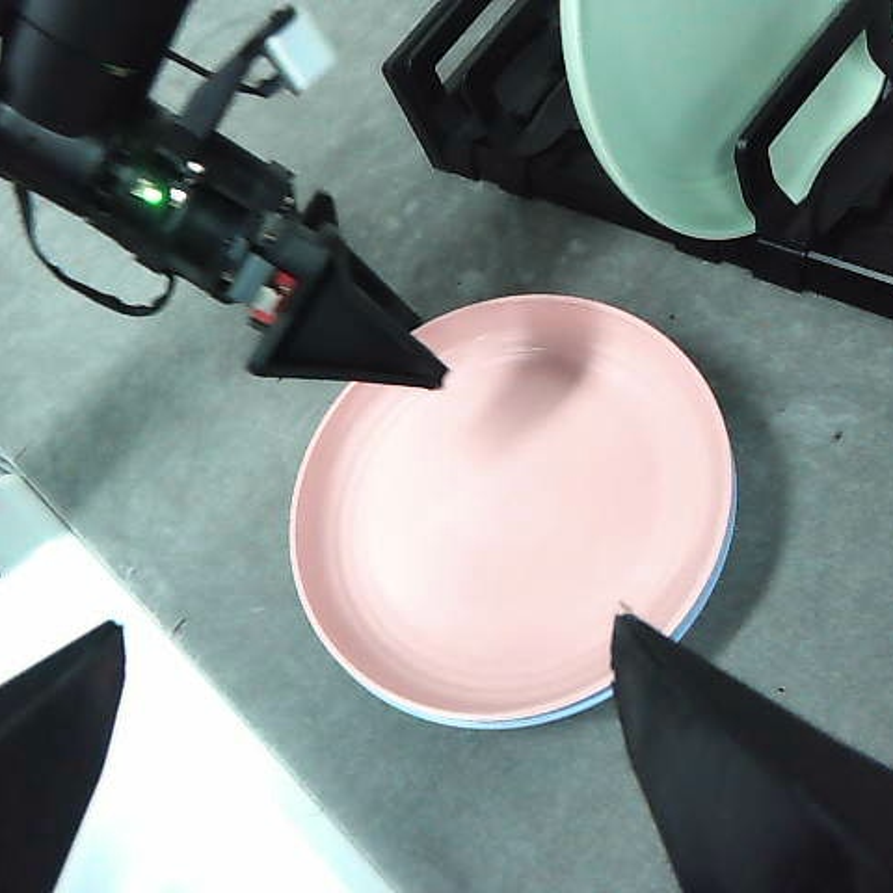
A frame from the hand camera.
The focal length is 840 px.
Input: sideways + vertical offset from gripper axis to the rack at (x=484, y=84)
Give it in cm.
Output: In the tool frame, pointing the fingers straight at the rack at (x=484, y=84) calls for a shift of 6.4 cm right and 8.9 cm up.
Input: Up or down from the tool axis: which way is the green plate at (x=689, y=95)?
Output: For pointing at the green plate at (x=689, y=95), the required vertical shift in the tool frame is up.
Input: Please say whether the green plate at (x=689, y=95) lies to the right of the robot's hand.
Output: yes
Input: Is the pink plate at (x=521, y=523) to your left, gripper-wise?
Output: no
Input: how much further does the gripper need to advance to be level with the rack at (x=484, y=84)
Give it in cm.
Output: The forward distance from the fingertips along the gripper's axis to the rack at (x=484, y=84) is 40.1 cm.
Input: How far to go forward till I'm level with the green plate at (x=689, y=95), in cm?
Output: Measured along the approach axis, the fingertips are short of the green plate at (x=689, y=95) by 29.1 cm.
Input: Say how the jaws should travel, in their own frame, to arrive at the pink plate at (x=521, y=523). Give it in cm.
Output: The TCP reaches the pink plate at (x=521, y=523) after a tool-frame translation of 7.0 cm right, 10.1 cm down and 24.0 cm forward.
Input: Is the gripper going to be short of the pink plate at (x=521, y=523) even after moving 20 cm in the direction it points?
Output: yes
